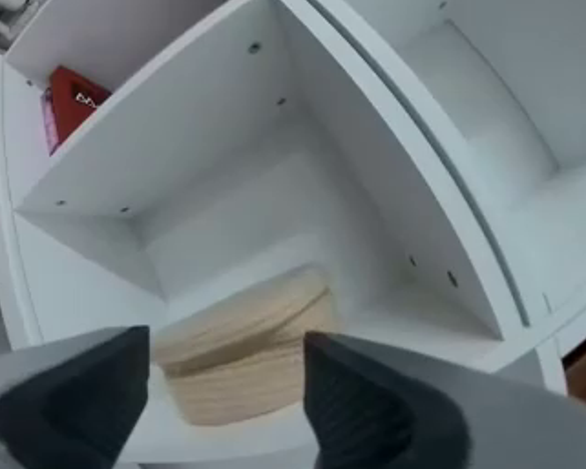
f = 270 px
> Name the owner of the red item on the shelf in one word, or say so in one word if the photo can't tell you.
Unknown
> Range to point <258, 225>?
~43.4 cm.
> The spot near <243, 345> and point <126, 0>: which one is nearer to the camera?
The spot near <243, 345>.
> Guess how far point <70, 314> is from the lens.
~27.2 cm.
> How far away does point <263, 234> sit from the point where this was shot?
~43.3 cm.
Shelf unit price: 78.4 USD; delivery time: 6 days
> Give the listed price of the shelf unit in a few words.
78.4 USD
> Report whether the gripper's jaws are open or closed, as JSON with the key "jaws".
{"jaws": "open"}
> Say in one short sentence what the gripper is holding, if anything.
It doesn't appear to be holding anything, though a tan object lies between its fingers.
